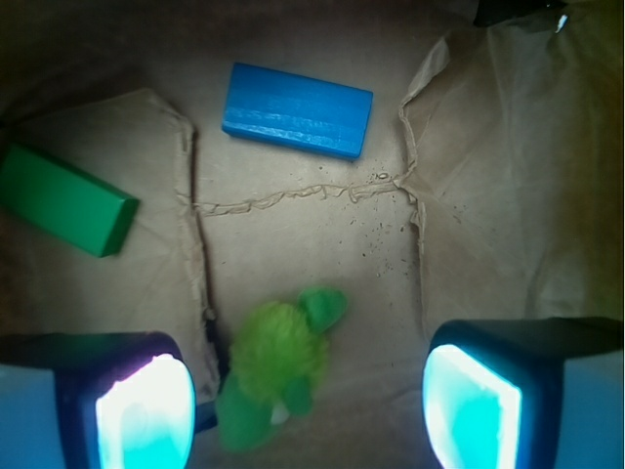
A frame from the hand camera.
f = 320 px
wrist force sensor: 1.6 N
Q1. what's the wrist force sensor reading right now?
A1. The wrist force sensor reads 1.6 N.

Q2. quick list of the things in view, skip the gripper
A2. blue block, green block, fuzzy green toy, brown paper

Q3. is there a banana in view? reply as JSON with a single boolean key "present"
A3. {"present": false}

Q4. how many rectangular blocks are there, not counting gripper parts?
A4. two

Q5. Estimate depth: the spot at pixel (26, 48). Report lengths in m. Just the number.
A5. 0.117

